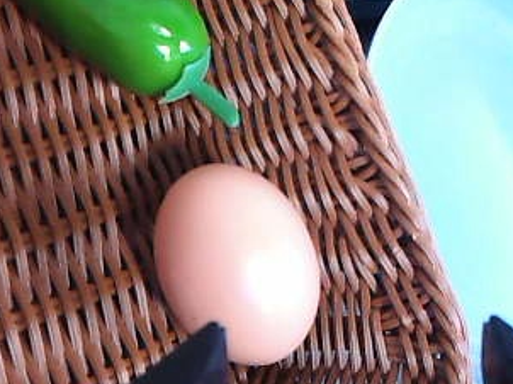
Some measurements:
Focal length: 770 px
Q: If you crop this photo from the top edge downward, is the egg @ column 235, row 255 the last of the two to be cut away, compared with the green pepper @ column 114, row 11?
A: yes
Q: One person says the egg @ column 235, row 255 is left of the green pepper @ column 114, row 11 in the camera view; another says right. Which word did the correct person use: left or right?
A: right
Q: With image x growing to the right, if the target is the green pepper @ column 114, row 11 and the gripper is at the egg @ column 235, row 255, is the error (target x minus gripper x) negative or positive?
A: negative
